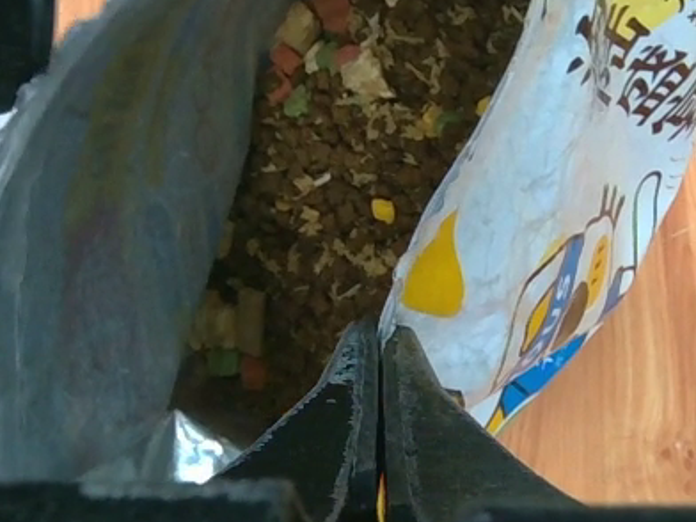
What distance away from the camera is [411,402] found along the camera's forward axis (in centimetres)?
10.2

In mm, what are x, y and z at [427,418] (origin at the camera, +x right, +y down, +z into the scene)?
(10, 20, 96)

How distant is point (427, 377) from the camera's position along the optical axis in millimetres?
113

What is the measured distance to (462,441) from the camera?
8.9cm

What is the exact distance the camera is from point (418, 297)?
0.489 ft

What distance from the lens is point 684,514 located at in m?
0.032

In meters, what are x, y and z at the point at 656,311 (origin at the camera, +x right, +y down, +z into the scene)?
(0.151, 0.025, 0.368)

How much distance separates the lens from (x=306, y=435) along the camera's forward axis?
0.091 meters

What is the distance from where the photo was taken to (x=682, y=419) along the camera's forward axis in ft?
1.198

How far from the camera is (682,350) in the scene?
364 millimetres

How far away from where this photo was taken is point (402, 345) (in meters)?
0.126

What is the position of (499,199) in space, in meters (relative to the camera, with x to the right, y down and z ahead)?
(0.032, -0.013, 0.161)
